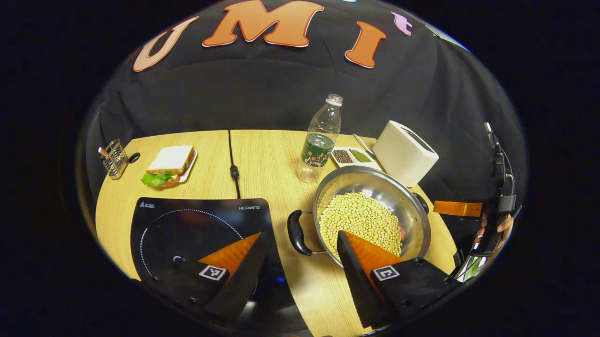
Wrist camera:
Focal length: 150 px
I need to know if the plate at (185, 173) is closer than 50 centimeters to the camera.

Yes

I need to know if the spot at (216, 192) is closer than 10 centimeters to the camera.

No

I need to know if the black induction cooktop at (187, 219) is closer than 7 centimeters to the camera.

No

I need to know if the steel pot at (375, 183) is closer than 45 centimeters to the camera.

Yes

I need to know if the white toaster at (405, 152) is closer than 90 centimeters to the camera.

Yes

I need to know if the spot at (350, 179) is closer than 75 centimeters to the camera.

Yes

